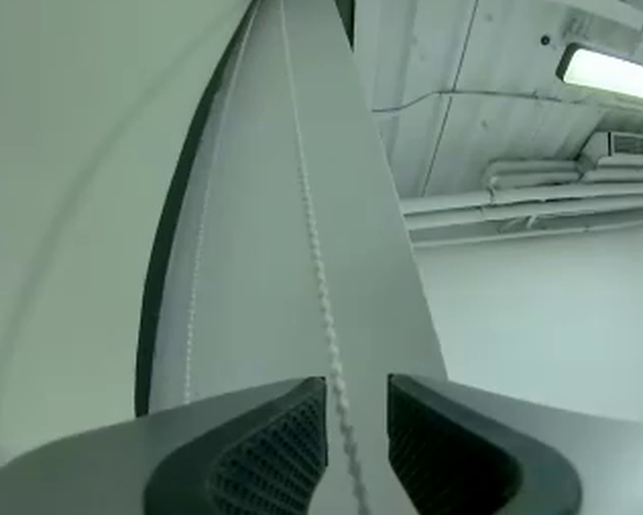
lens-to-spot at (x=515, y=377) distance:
1.89 m
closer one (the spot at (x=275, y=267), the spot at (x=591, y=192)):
The spot at (x=275, y=267)
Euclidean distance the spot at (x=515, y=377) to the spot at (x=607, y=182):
1.72 m
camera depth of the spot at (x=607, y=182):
1.77 m
